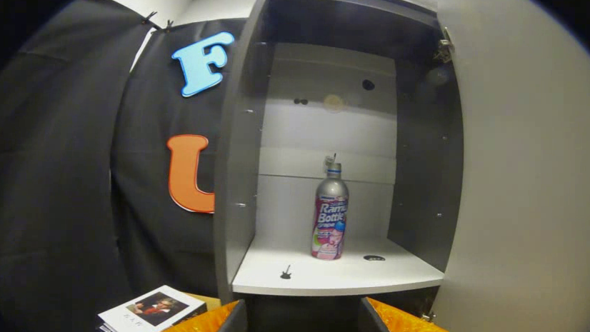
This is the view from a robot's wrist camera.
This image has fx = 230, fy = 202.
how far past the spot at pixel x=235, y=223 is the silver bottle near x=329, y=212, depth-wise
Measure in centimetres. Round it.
roughly 9 centimeters

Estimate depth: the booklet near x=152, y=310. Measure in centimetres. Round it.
roughly 34 centimeters

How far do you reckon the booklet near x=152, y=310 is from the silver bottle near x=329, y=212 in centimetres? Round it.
roughly 48 centimeters

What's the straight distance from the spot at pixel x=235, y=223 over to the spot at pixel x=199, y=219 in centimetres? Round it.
roughly 45 centimeters

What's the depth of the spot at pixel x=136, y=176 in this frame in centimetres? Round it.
roughly 67 centimeters

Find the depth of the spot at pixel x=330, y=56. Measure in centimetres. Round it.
roughly 56 centimeters

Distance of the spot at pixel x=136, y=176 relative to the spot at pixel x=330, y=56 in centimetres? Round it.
roughly 75 centimeters

